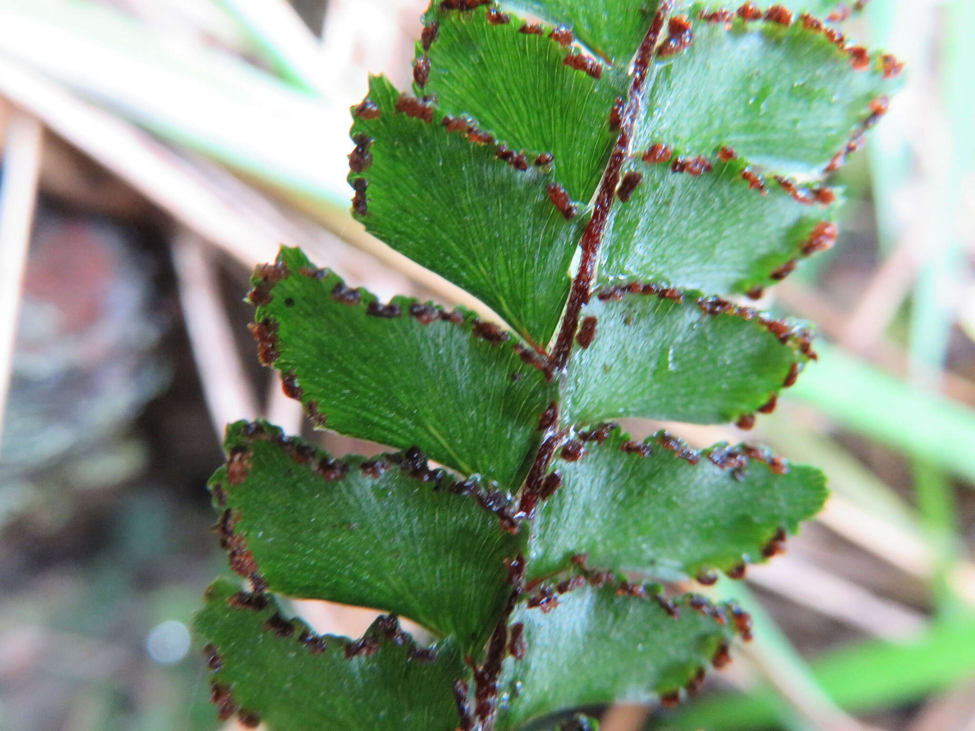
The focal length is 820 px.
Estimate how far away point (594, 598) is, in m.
0.031
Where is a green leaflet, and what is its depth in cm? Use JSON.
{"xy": [368, 530], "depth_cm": 2.9}
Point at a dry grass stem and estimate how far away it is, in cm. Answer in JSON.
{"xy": [212, 336], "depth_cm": 6.5}
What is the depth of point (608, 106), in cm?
2.7
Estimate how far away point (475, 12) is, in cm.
2.6
